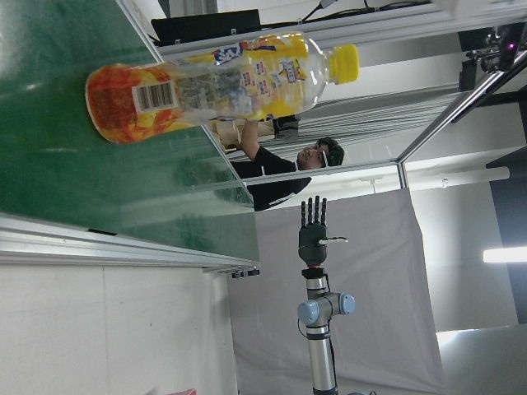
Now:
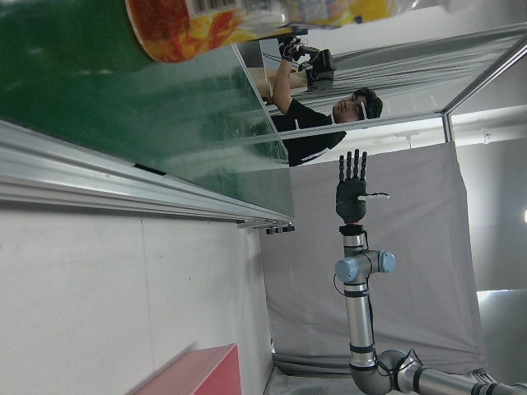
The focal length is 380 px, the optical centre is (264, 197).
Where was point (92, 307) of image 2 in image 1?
[50, 354]
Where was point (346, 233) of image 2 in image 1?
[308, 276]
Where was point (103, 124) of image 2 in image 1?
[62, 200]
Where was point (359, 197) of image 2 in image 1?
[320, 241]
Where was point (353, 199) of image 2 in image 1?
[314, 243]
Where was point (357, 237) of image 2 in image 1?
[319, 280]
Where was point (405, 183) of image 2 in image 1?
[365, 227]
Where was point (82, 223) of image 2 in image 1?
[44, 273]
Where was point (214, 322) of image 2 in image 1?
[175, 369]
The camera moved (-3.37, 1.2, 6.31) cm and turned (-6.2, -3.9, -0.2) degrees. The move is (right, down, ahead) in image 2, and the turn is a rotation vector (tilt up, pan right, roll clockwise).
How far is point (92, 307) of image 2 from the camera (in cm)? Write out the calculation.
In image 1: (50, 354)
Lens distortion: small
Without the rotation = (50, 354) rotated by (6.2, 3.9, 0.2) degrees = (89, 303)
Disparity in y = 303 - 307 = -4 px, too small to triangulate
Depth ≈ 50.5 cm
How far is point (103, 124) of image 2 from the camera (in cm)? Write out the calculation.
In image 1: (62, 200)
Lens distortion: small
Without the rotation = (62, 200) rotated by (6.2, 3.9, 0.2) degrees = (93, 159)
Disparity in y = 159 - 124 = 35 px
Pixels from centre = 159 - 197 = -38 px
Depth = (focal length * move down - pixels from centre * move ahead) / disparity = (380 * 1.2 - (-38) * 6.31) / 35 = (456 - (-239.78)) / 35 = 695.78 / 35 = 19.9 cm
